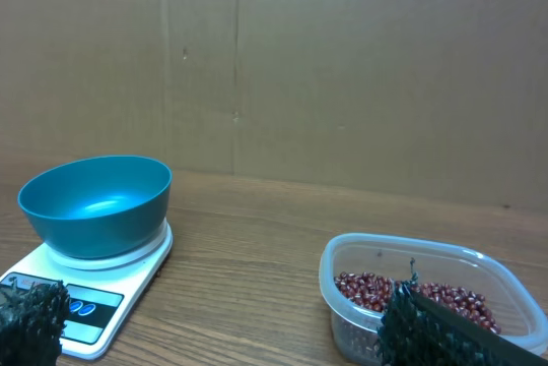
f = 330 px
<question>If the camera pans right, does the light blue bowl at pixel (94, 202) leave the frame earlier or later than whatever is at the centre right now?</question>
<answer>earlier</answer>
<question>Is the light blue bowl at pixel (94, 202) closer to the image's left edge than to its right edge?</question>
<answer>yes</answer>
<question>Would lifting the white scale at pixel (106, 283) straight up in the picture leave it on the right side of the image?</question>
<answer>no</answer>
